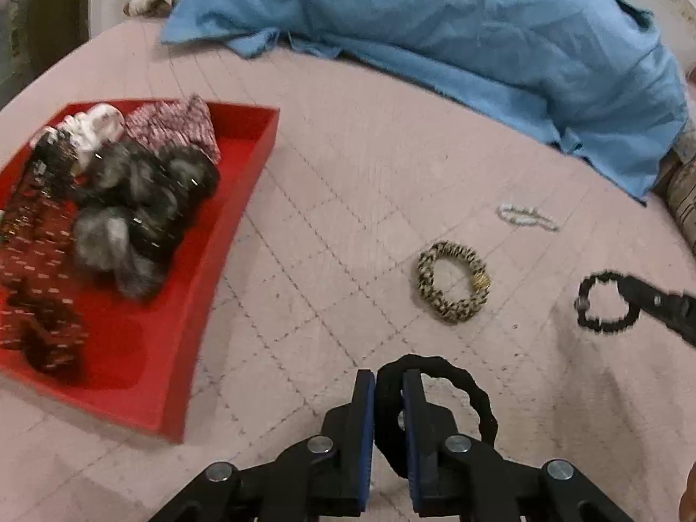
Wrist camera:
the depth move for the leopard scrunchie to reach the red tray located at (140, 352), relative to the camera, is closer
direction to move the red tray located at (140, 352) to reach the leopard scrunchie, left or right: right
